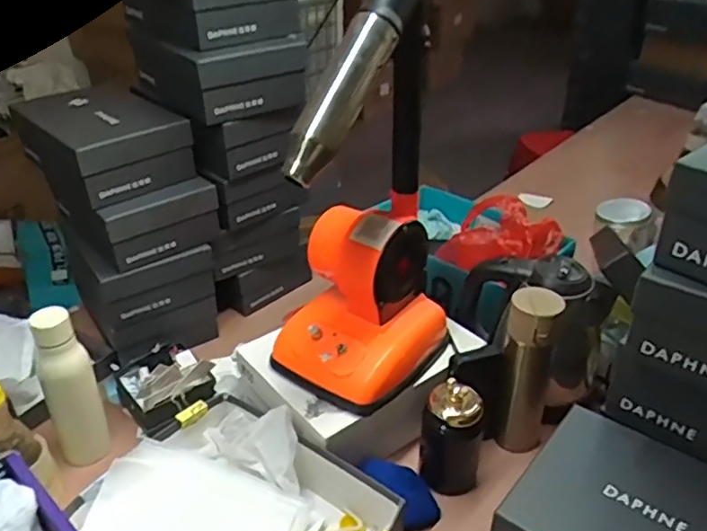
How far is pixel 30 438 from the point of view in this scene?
2.537 feet

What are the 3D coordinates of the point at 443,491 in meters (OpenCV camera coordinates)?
(0.117, 0.296, 0.812)

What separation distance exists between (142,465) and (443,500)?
383mm

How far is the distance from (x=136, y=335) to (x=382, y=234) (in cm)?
45.6

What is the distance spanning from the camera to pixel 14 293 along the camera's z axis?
2.406 meters

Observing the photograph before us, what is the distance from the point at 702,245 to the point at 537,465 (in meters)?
0.253

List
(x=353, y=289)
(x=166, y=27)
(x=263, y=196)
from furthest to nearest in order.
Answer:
(x=263, y=196) > (x=166, y=27) > (x=353, y=289)

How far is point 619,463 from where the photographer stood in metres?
0.613

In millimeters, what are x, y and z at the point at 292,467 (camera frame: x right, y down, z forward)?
(-76, 252, 768)

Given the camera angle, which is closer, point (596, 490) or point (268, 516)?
point (596, 490)

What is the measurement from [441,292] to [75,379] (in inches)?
22.95

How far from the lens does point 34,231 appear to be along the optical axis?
245.5 centimetres

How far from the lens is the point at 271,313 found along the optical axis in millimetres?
1179

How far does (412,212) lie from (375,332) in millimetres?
165

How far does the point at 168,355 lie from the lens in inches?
37.01

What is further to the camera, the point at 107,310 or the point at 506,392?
the point at 107,310

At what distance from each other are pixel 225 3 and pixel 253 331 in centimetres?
57.8

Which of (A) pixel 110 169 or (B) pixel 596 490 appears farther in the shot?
(A) pixel 110 169

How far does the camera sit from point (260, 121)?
961 mm

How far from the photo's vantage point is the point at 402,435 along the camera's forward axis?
2.845 ft

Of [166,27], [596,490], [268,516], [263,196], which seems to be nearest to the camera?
[596,490]

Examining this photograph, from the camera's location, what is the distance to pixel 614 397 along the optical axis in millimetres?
667

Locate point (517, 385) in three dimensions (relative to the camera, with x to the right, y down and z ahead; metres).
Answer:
(0.221, 0.162, 0.842)
